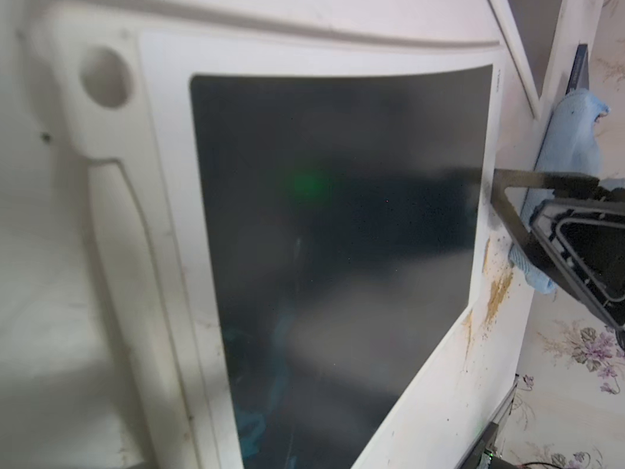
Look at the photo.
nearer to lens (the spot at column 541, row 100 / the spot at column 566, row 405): The spot at column 541, row 100
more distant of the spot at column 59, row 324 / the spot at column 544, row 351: The spot at column 544, row 351
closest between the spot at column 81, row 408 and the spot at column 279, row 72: The spot at column 81, row 408
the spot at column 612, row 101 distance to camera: 0.688 m
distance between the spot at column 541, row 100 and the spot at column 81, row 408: 0.423 m
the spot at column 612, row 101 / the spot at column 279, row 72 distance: 0.799 m
